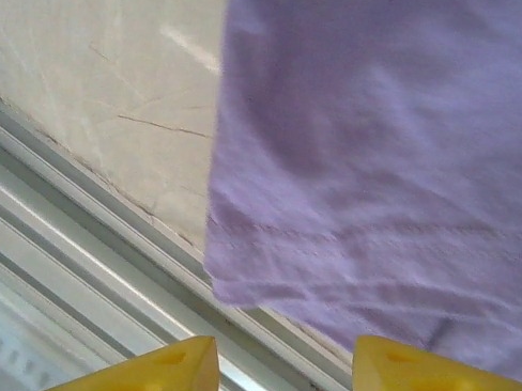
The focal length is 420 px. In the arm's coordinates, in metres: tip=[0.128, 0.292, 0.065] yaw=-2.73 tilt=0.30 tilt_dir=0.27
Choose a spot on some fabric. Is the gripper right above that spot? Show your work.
Fabric: pixel (418, 180)
Going straight down, the gripper lands at: (329, 245)
Gap right in the picture ≈ 0.025 m
Gap up in the picture ≈ 0.027 m
Picture right, in the arm's axes = (cos(yaw), sin(yaw)) = (cos(-2.73), sin(-2.73)) = (-0.916, -0.400)
Picture up, in the arm's axes = (-sin(yaw), cos(yaw)) = (0.400, -0.916)
Move = gap right · picture right + gap up · picture up = 0.025 · (-0.916, -0.400) + 0.027 · (0.400, -0.916) = (-0.012, -0.035) m
Target = tip + move = (0.128, 0.292) + (-0.012, -0.035) = (0.116, 0.257) m
Length of the move = √((-0.012)² + (-0.035)²) = 0.037 m
Lined up (within 0.02 m)? 0.037 ≥ 0.02, so no
